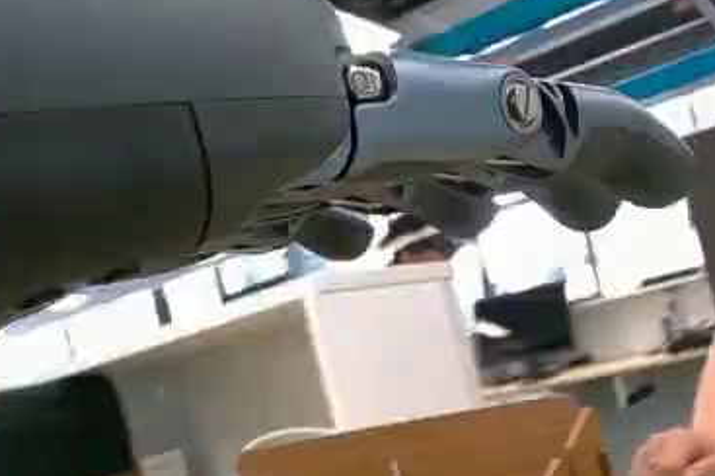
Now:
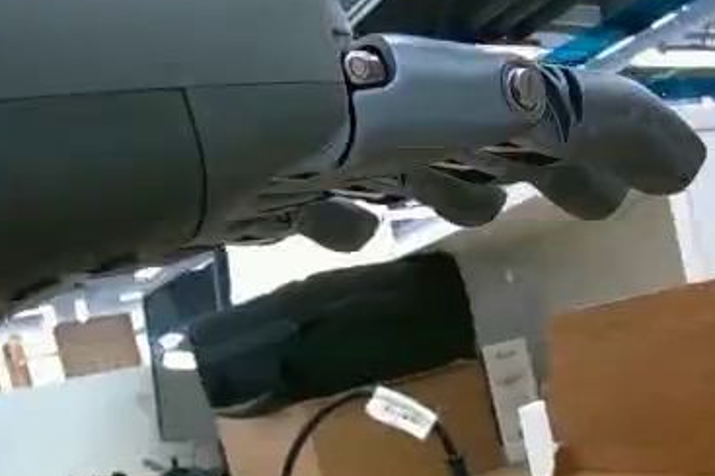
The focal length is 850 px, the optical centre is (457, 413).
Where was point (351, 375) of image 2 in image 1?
out of view
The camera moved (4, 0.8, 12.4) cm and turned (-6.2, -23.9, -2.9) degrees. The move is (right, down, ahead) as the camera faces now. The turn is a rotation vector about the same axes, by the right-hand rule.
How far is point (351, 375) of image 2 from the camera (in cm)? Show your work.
Match in image 1: out of view, so can't triangulate
Depth by eye: about 95.5 cm
